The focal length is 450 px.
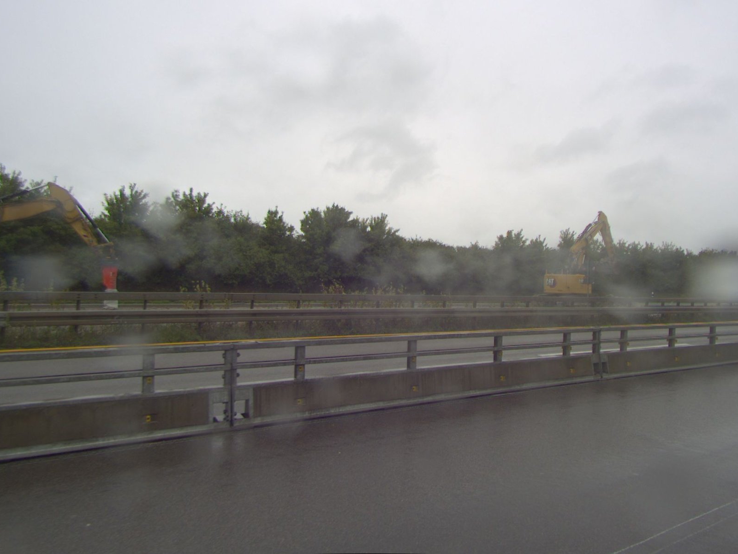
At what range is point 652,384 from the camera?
751cm

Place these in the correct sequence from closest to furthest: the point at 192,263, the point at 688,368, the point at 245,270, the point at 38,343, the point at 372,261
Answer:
1. the point at 688,368
2. the point at 38,343
3. the point at 192,263
4. the point at 245,270
5. the point at 372,261

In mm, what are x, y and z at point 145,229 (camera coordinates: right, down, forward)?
(-16046, -3302, 32859)

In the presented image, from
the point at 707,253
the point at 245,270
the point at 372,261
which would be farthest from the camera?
the point at 707,253

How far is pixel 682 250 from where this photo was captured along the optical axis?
6719 cm

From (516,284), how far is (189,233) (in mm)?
35772

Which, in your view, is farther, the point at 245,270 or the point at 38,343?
the point at 245,270

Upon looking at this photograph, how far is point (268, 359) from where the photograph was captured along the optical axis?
8.31 m

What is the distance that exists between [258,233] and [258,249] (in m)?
2.23

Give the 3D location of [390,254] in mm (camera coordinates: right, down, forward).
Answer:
(2024, -2038, 43150)

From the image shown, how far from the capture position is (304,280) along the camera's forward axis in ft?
126

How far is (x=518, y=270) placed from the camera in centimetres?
5268

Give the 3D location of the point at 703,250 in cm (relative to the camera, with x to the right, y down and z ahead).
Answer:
(5469, -407, 7378)

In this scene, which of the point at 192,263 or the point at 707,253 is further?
the point at 707,253

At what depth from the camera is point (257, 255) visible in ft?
119

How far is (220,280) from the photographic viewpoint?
36.3 metres

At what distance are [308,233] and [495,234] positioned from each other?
84.1ft

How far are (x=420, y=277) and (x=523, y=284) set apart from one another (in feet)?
51.4

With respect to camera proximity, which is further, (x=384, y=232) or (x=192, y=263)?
(x=384, y=232)

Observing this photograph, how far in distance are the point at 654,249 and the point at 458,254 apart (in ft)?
115

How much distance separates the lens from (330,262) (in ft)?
130

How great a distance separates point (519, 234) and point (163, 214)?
3895 centimetres

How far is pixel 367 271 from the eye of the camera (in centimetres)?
4129
